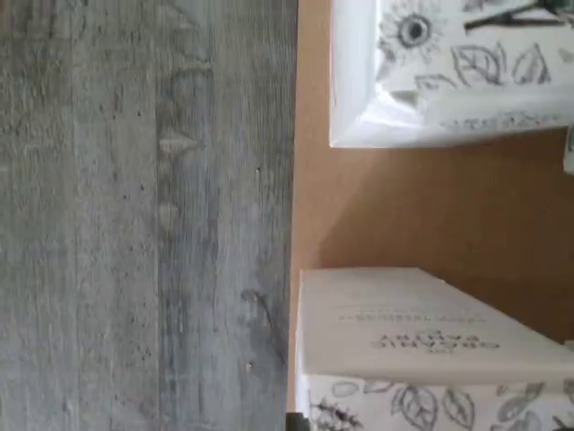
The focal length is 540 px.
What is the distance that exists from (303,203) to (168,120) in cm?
12.4

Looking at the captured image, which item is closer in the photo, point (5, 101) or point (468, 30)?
point (468, 30)

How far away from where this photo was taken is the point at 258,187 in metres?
0.369

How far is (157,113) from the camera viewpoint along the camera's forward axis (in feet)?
1.190

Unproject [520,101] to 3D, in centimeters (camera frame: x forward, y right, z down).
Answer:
(11.5, 4.8, -2.6)

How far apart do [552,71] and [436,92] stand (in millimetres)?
22

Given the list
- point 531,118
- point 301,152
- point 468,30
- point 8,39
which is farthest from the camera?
point 8,39

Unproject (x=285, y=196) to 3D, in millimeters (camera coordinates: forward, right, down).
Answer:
(369, -6, -20)

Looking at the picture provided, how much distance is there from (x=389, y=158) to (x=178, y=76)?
6.19 inches

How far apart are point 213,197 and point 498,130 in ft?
0.797

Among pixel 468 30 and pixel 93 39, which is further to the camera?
pixel 93 39

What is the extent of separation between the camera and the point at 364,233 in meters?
0.300

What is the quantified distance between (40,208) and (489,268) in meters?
0.288

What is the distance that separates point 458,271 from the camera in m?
0.299

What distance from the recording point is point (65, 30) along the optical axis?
1.169 feet

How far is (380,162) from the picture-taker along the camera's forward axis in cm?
29.6

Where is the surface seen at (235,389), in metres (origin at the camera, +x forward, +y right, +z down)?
(0.381, -0.042, 0.115)

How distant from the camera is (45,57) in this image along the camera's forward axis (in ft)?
1.173

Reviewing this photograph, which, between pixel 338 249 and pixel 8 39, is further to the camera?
pixel 8 39

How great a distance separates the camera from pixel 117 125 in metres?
0.362

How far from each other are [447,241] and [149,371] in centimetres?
22.2

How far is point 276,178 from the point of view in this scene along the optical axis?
36.8 cm

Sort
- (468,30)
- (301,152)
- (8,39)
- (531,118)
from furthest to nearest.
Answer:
(8,39) > (301,152) > (531,118) > (468,30)
